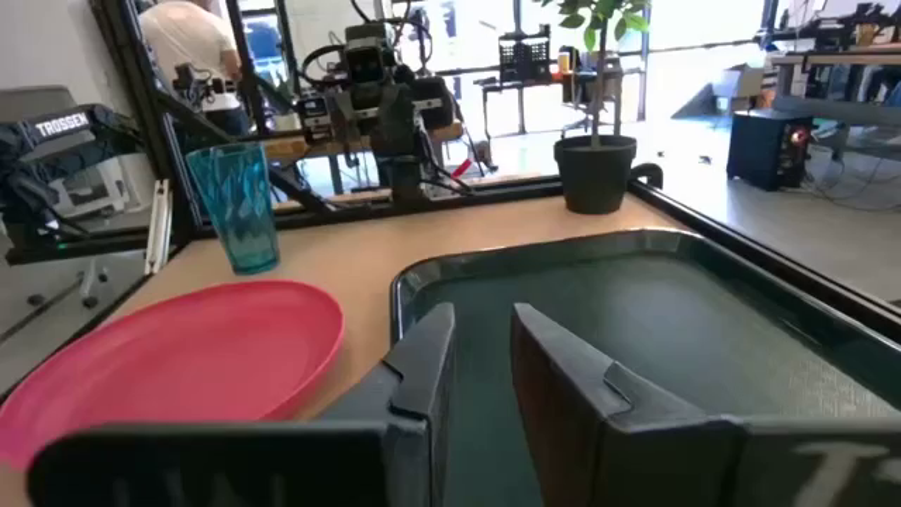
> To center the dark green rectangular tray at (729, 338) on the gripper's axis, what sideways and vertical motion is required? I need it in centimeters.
22.5 right; 14.4 down
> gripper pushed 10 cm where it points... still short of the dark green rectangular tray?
yep
